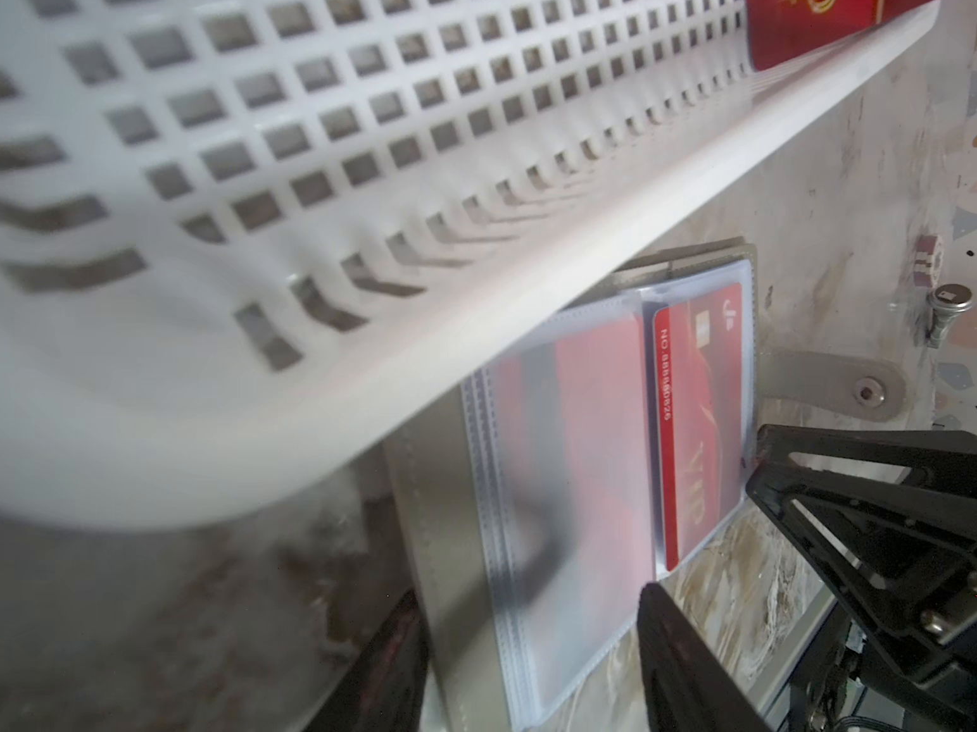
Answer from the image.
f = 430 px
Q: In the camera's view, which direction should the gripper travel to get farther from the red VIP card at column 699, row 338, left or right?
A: left
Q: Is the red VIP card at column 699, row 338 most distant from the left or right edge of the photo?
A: left
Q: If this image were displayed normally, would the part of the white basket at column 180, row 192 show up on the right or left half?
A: left
